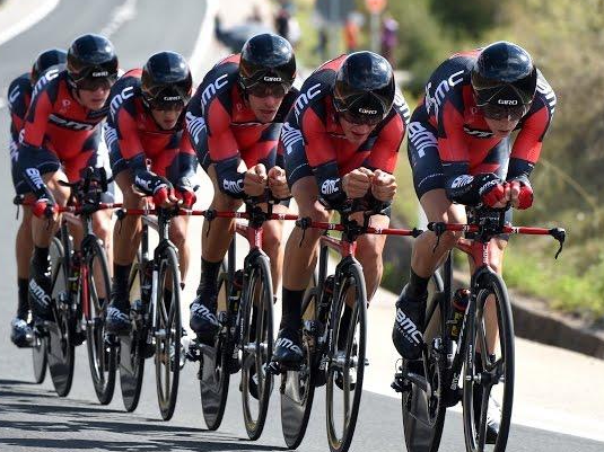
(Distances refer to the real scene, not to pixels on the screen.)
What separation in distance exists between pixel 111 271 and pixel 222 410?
3.06 metres

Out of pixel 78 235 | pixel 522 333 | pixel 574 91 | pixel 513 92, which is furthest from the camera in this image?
pixel 574 91

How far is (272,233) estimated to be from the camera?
57.9 feet

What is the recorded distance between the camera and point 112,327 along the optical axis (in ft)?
63.1

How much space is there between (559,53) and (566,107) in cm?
327

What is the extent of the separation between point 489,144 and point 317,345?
133 cm

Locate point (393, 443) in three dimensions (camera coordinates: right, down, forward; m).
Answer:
(0.50, 1.18, 17.49)

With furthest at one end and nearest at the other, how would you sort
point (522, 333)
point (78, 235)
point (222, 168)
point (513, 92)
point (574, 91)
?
1. point (574, 91)
2. point (522, 333)
3. point (78, 235)
4. point (222, 168)
5. point (513, 92)

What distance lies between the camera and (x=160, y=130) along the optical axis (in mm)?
19512

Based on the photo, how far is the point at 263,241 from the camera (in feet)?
58.3

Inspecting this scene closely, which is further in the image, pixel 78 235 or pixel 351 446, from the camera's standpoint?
pixel 78 235

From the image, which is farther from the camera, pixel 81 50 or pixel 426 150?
pixel 81 50

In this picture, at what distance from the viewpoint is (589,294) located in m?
27.8

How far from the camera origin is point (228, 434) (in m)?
17.8

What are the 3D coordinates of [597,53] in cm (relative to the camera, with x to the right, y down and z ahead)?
(391, -228, 4267)

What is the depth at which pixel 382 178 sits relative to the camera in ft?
49.6

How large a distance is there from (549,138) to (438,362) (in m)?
25.7

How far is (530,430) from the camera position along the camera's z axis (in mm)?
18491

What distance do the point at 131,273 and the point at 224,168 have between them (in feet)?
8.04

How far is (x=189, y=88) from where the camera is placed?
745 inches

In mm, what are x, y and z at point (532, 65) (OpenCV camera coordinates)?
(1041, -725, 14581)

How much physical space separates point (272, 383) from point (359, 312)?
1.91 metres
